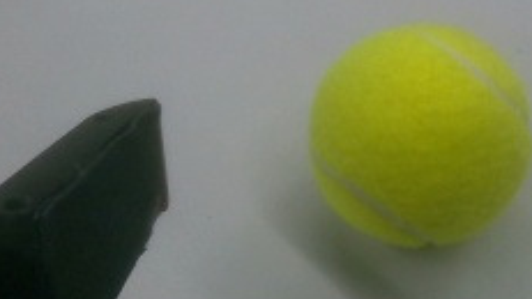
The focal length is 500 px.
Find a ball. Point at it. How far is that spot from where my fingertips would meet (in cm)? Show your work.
Where the fingertips would meet: pixel (375, 116), depth ≈ 11.2 cm
Ball: pixel (420, 132), depth ≈ 12.6 cm
Forward = object depth − fingertip depth = 12.6 − 11.2 = 1.4 cm
Right of the fingertips ≈ 1.2 cm
Down from the fingertips ≈ 0.5 cm
Total distance = √(forward² + right² + down²) = √(1.4² + 1.2² + 0.5²) = 1.9 cm
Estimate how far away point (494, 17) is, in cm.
25.0
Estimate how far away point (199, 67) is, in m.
0.222
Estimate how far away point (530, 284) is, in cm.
16.0
